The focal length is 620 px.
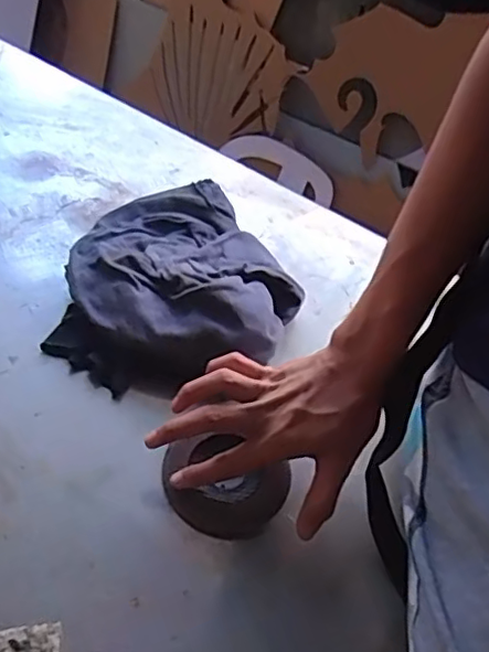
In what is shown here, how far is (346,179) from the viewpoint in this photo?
1.469 metres

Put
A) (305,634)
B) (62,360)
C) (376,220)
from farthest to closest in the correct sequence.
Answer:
(376,220) → (62,360) → (305,634)

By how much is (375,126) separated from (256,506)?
3.705 ft

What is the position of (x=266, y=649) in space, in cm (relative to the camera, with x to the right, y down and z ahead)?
(1.2, 20.2, 40.2)

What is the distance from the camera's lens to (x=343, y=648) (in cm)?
41.1

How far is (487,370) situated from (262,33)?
48.16 inches

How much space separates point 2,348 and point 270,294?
0.240 metres

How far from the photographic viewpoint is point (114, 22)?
62.85 inches

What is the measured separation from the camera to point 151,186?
715 mm

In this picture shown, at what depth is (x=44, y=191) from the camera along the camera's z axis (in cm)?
68.7

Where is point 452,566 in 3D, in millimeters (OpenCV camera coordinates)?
(112, 132, 365)

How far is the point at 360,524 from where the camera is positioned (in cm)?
46.0

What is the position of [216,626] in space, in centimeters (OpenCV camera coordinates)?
(-1.9, 19.0, 40.5)

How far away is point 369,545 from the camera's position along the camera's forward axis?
454 mm

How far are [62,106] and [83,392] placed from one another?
0.479m

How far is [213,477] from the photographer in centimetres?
44.6

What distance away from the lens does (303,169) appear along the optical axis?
4.898 ft

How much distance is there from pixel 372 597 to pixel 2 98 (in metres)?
0.751

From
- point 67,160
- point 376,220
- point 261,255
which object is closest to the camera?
point 261,255

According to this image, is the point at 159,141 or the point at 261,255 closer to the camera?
the point at 261,255

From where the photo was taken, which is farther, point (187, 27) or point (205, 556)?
point (187, 27)

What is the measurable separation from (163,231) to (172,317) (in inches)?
5.98

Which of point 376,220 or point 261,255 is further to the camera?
point 376,220
